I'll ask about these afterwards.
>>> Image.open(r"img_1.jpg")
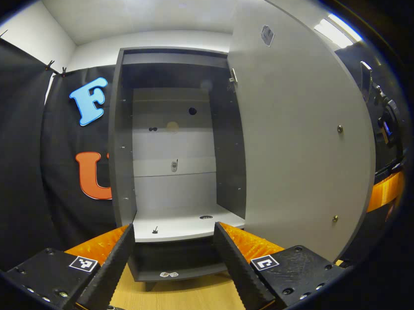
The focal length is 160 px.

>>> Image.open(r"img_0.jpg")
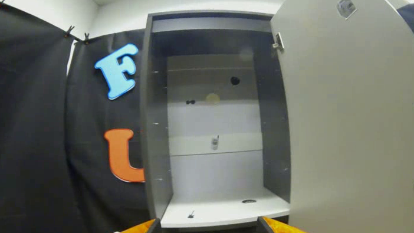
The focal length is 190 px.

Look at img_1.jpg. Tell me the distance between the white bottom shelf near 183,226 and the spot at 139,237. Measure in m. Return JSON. {"value_m": 0.143}
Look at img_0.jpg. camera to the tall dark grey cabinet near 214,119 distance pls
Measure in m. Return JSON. {"value_m": 0.694}
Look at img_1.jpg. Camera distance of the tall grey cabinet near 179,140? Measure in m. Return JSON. {"value_m": 0.656}
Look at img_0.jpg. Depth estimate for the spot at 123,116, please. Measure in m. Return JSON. {"value_m": 0.875}
